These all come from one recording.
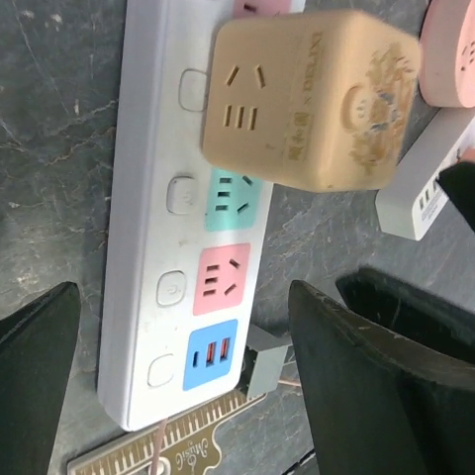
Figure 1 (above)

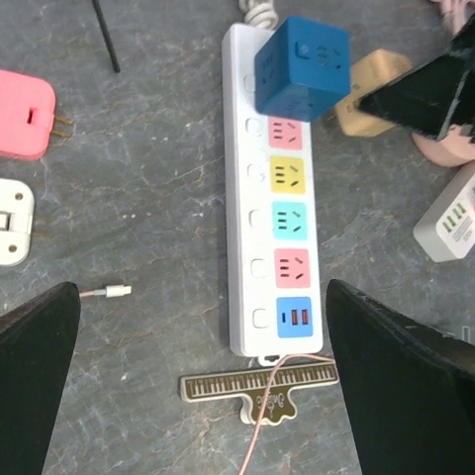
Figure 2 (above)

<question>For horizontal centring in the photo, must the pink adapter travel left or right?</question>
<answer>right</answer>
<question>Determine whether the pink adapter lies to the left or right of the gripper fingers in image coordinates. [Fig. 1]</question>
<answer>right</answer>
